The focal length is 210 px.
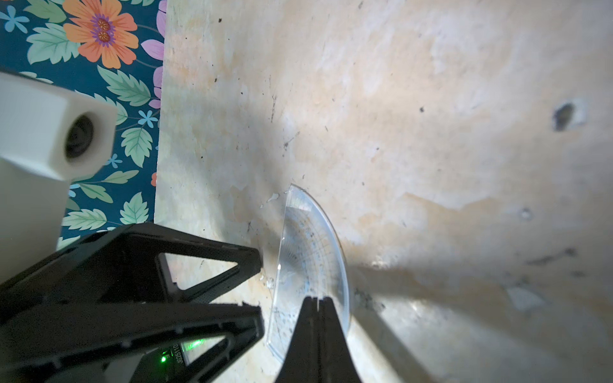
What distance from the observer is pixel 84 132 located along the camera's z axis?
8.4 cm

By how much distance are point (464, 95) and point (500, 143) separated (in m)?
0.018

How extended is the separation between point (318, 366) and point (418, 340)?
4.1 cm

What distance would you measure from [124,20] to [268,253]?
0.517m

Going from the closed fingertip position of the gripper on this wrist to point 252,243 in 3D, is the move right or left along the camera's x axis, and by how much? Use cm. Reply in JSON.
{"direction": "left", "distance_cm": 4.8}

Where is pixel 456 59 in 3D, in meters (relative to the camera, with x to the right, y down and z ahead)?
(0.046, -0.039, 0.070)

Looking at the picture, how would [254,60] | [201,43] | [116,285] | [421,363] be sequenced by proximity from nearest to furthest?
[421,363], [116,285], [254,60], [201,43]

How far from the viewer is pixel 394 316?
86mm

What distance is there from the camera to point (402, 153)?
8.2cm

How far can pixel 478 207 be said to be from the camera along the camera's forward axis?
0.218 ft

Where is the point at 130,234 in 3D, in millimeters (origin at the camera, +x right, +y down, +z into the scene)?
(-95, 23, 110)

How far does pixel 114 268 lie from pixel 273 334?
3.79 inches

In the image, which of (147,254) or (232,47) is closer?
(147,254)

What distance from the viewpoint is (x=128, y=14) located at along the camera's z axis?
390 millimetres

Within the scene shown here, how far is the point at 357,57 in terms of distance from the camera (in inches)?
3.78

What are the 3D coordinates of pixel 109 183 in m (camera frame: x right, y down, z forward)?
(-0.436, -0.007, 0.451)

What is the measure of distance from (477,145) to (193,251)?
13.7cm

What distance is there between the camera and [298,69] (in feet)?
0.404

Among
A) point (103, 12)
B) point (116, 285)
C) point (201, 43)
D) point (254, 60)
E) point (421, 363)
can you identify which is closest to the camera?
point (421, 363)

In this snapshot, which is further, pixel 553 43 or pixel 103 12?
pixel 103 12

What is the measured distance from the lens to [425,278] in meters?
0.078

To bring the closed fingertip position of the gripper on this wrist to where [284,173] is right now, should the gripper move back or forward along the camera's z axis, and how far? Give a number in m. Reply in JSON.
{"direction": "forward", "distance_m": 0.038}

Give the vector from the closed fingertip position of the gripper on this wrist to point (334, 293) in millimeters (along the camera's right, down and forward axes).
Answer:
(9, -2, 10)

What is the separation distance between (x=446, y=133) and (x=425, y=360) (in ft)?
0.250

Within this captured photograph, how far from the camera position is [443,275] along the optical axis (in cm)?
7.4

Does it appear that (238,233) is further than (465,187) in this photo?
Yes

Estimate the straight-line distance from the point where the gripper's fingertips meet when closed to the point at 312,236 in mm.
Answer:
33
